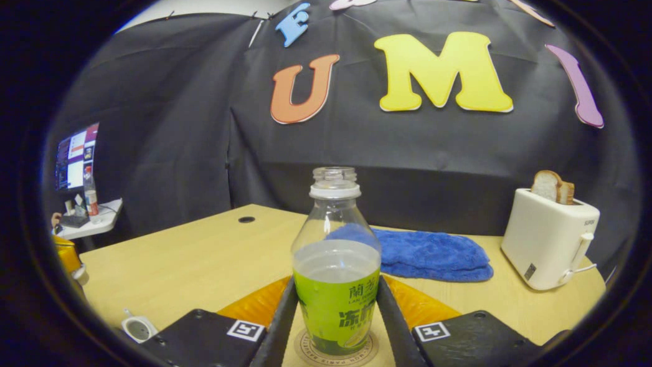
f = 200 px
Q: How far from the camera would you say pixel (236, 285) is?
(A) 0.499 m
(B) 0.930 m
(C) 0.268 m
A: C
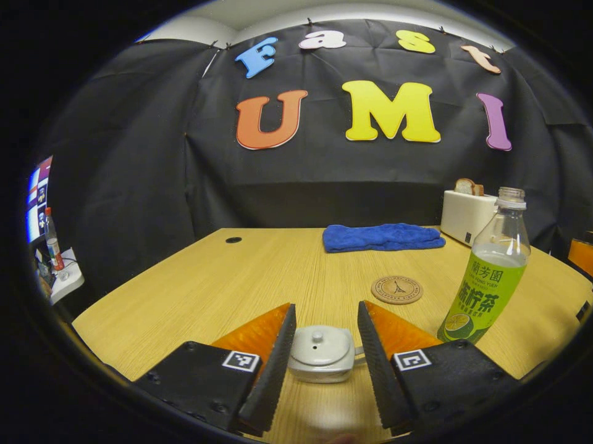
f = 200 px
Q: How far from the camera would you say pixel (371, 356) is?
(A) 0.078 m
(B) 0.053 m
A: A
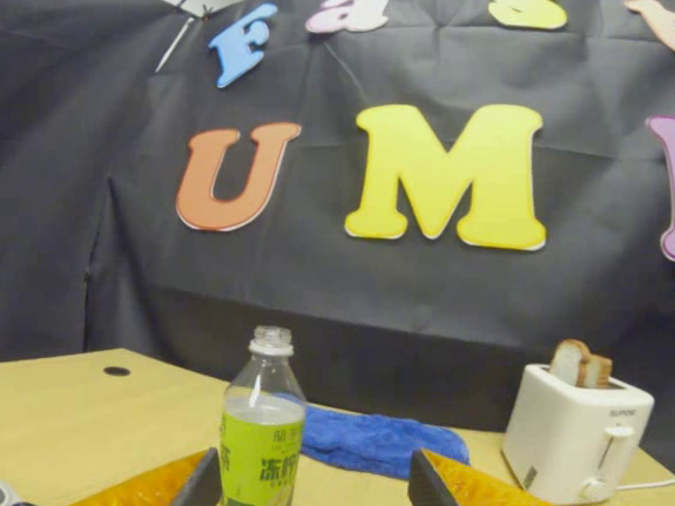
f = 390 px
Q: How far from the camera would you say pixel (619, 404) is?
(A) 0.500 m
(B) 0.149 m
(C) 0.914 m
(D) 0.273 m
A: D
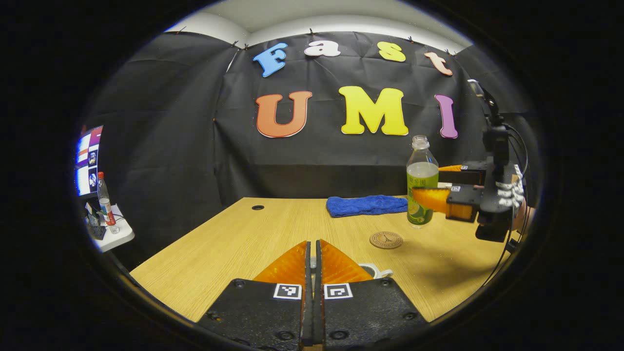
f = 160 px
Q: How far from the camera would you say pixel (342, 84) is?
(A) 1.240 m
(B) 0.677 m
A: B
